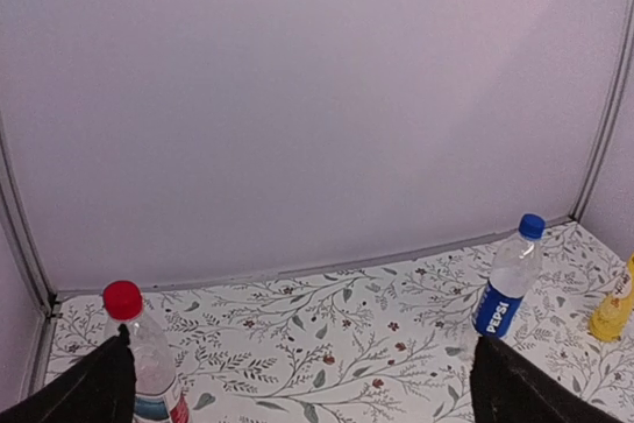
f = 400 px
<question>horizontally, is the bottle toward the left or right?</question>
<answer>Right</answer>
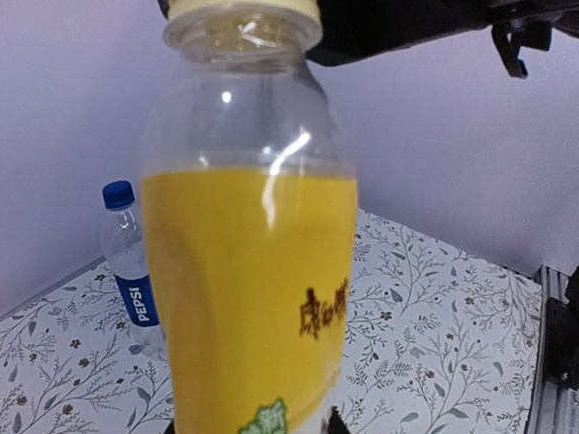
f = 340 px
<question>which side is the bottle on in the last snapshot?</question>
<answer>Left</answer>
